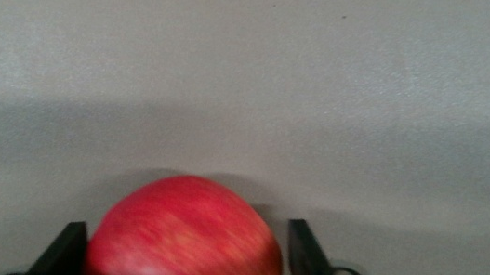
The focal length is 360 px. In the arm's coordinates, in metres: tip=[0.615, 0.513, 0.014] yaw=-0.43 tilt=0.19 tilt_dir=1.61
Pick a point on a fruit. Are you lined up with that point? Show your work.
Fruit: pixel (182, 250)
Spot straight below the gripper: (188, 228)
Offset right in the image ≈ 0.005 m
Offset up in the image ≈ 0.007 m, after correcting for the viewing angle (in raw pixels, the point is below the landing spot)
Image right, in the arm's axes = (cos(yaw), sin(yaw)) = (cos(-0.43), sin(-0.43)) = (0.909, -0.417)
Image up, in the arm's axes = (-sin(yaw), cos(yaw)) = (0.417, 0.909)
Move = offset right * image right + offset up * image up = 0.005 * (0.909, -0.417) + 0.007 * (0.417, 0.909) = (0.007, 0.004) m
New position = tip + move = (0.615, 0.513) + (0.007, 0.004) = (0.622, 0.517) m
Distance to move = sqrt(0.007^2 + 0.004^2) = 0.008 m
Lined up (within 0.02 m)? 0.008 < 0.02, so yes
